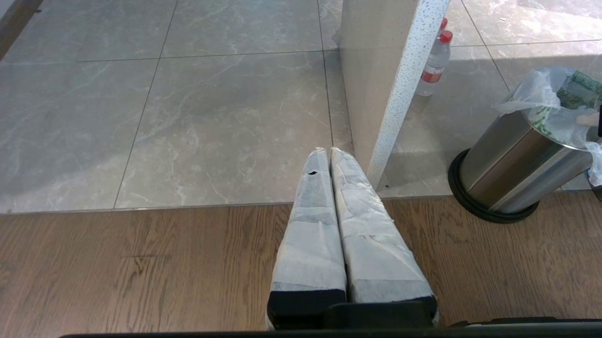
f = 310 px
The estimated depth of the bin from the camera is 25.6 inches.
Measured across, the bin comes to 7.4 inches.
